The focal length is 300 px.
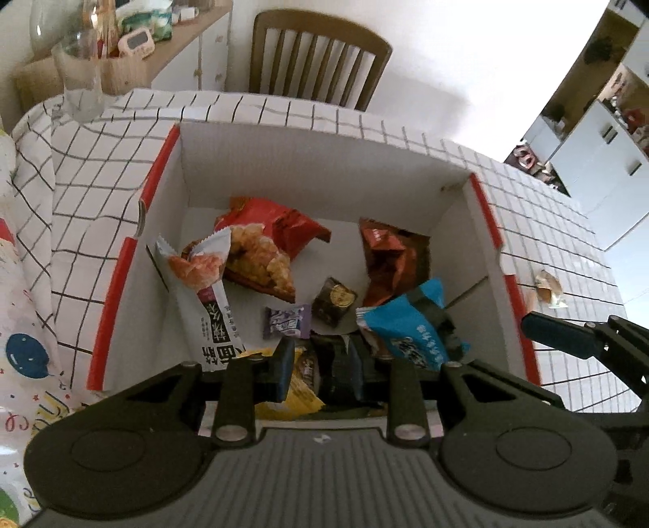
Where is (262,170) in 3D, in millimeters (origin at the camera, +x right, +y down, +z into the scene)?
(-51, -86, 248)

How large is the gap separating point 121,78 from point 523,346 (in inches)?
23.71

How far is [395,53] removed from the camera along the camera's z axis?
2.639 ft

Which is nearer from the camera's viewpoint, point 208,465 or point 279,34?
point 208,465

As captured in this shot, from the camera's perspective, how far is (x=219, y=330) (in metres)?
0.18

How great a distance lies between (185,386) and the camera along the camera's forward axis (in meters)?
0.08

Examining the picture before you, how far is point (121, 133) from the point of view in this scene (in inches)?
12.24

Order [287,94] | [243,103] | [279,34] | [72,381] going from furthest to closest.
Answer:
1. [287,94]
2. [279,34]
3. [243,103]
4. [72,381]

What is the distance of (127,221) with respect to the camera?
0.846ft

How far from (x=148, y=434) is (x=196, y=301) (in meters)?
0.15

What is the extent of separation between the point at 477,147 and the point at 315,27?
0.84m

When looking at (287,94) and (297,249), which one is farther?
(287,94)

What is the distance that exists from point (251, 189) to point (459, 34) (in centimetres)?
98.4

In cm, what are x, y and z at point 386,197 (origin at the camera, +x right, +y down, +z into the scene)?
(6.3, -7.0, 28.1)

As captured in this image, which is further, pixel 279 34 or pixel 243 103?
pixel 279 34

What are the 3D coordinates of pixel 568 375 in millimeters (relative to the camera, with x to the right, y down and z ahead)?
(331, 139, 288)

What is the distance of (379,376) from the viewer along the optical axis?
0.10 metres

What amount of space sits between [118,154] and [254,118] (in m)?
0.19

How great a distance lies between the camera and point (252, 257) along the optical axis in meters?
0.21

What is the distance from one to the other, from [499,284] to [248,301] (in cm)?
20.2

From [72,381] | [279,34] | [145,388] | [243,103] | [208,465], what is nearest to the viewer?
[208,465]

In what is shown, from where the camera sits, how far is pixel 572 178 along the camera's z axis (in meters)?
1.69

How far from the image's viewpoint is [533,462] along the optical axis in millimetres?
38
